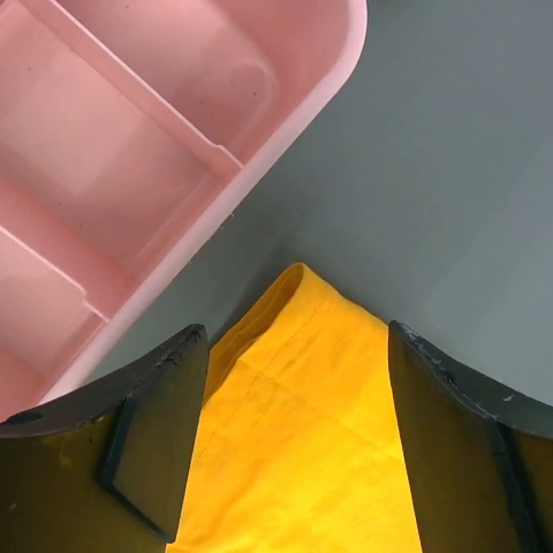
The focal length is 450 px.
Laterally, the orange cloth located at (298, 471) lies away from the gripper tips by 0.002 m to the right.
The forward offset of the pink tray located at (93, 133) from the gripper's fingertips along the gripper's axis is 0.088 m.
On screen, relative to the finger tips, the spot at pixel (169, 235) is higher.
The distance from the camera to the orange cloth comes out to 0.216 m.
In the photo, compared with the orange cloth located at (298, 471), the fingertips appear higher.
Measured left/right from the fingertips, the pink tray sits 0.087 m to the left.
